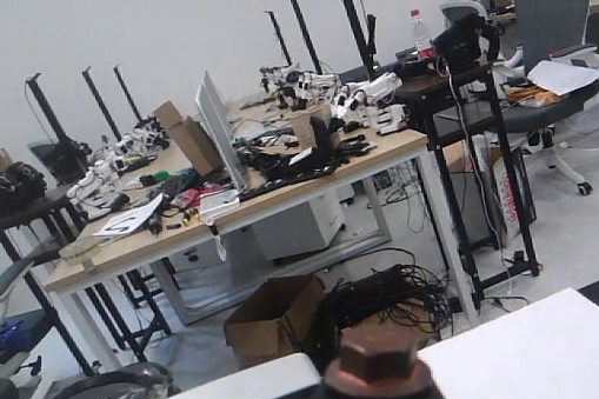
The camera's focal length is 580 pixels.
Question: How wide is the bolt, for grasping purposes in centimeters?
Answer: 1.4 centimeters

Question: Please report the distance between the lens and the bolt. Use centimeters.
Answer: 10.0 centimeters

